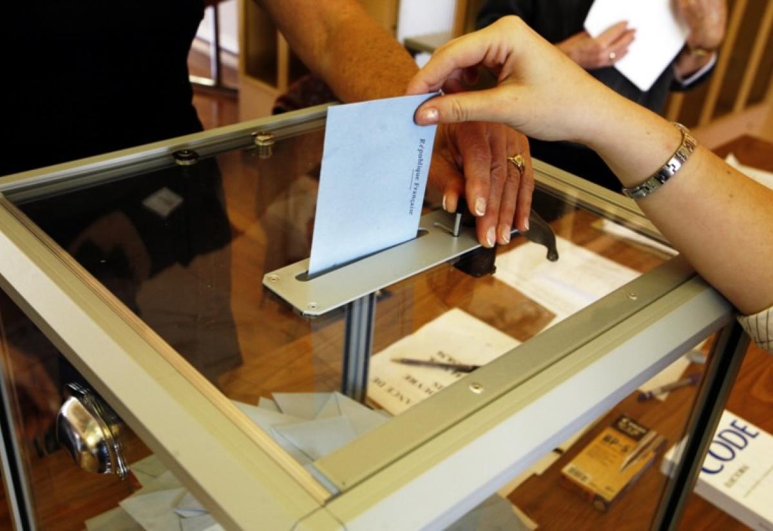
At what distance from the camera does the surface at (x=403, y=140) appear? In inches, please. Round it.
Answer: 52
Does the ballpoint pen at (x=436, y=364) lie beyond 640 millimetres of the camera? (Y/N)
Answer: Y.
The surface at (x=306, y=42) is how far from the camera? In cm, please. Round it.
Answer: 205
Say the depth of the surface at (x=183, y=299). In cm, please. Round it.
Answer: 133
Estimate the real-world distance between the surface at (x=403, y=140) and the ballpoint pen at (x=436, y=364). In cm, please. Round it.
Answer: 27
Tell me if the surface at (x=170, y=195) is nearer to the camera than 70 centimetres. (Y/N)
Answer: N.
